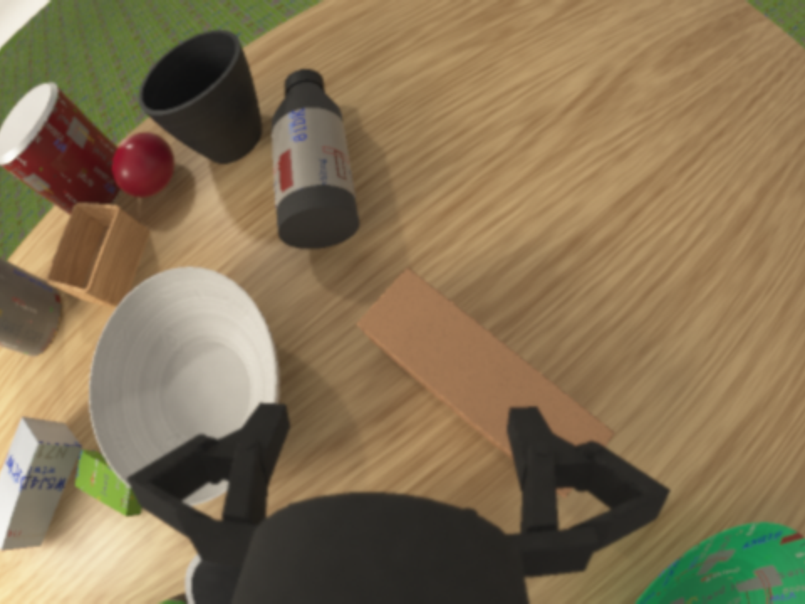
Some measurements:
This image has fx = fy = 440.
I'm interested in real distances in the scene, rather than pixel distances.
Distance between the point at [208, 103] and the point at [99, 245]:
16.6 cm
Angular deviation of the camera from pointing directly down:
19 degrees
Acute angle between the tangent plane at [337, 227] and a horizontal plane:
90 degrees
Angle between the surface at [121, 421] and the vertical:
38 degrees
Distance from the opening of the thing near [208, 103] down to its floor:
7.9 cm
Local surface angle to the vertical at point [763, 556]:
42 degrees
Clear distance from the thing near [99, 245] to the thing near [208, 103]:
6.3 cm
